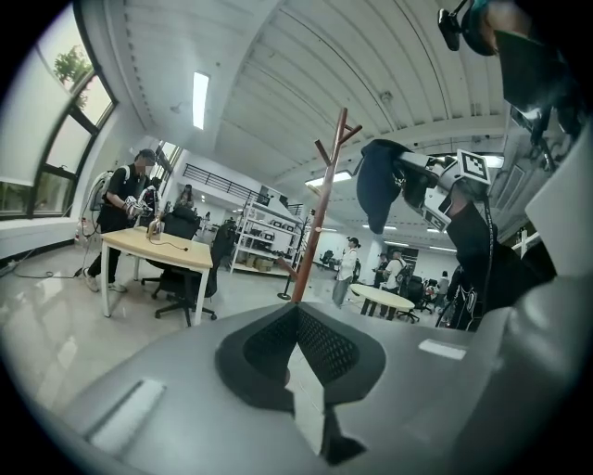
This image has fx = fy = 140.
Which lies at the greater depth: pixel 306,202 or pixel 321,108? Pixel 306,202
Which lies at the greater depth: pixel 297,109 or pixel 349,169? Pixel 349,169
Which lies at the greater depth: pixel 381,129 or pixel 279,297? Pixel 279,297
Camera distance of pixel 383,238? 5.07 metres
